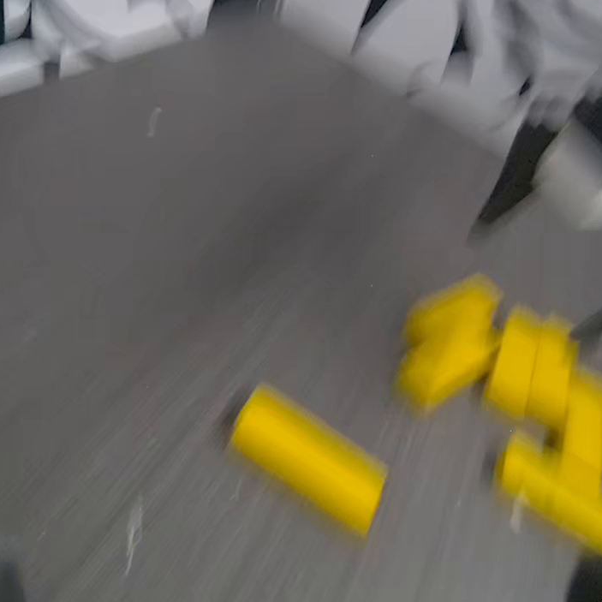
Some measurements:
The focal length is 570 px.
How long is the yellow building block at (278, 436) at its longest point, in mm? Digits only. 89
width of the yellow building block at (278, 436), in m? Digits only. 0.037
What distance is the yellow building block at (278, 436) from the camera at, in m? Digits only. 0.324
